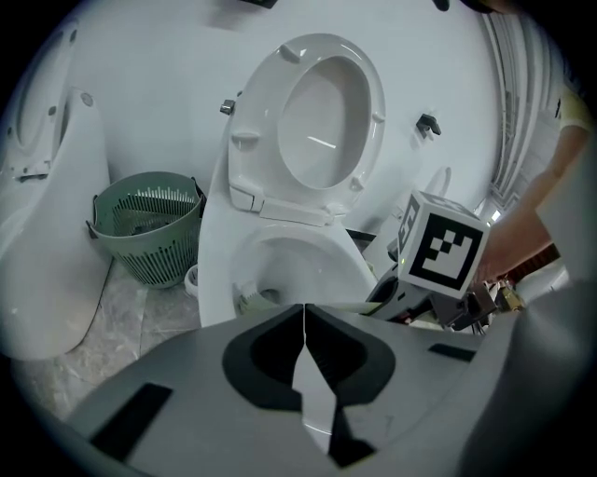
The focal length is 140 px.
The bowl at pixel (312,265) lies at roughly 42.5 centimetres from the camera.
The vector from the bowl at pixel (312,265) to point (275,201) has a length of 23.0 centimetres.
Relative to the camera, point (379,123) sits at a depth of 28.0 centimetres.
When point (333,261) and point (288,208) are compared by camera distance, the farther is point (333,261).
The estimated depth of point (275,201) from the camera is 28.6 centimetres.
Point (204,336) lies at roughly 5.5 centimetres from the camera.
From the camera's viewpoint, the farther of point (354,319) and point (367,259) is point (367,259).
